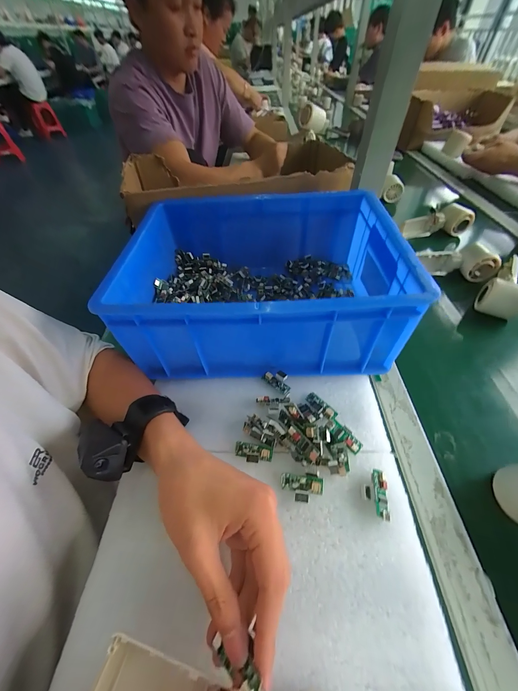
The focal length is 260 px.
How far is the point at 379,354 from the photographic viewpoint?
31.8 centimetres

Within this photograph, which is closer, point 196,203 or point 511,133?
point 196,203

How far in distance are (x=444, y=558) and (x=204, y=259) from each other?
491mm

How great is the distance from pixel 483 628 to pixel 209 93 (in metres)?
1.325

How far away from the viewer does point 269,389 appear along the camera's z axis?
317 millimetres

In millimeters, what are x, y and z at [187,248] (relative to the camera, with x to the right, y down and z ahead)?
(-126, -172, 459)

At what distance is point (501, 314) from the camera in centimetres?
42.3

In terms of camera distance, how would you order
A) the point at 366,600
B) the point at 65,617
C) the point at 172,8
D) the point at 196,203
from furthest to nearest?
the point at 172,8 > the point at 196,203 > the point at 65,617 > the point at 366,600

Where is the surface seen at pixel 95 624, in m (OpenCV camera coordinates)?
(-0.122, 0.208, 0.194)

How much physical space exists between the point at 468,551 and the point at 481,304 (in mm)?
359

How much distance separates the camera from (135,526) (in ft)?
0.780

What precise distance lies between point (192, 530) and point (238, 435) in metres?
0.118

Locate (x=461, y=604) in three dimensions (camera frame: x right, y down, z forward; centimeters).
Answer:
(17.0, 21.7, 21.7)

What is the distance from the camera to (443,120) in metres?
1.032

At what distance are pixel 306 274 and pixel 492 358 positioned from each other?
1.722ft

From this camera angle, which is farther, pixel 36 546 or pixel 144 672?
pixel 36 546

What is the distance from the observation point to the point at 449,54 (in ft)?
4.246

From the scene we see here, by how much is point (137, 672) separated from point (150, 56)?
4.018 feet

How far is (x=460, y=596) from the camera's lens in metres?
0.220

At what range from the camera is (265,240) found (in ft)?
1.485

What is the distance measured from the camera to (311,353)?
1.049ft

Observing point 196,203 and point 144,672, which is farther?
point 196,203

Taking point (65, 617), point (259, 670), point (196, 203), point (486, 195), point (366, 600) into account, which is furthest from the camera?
point (486, 195)
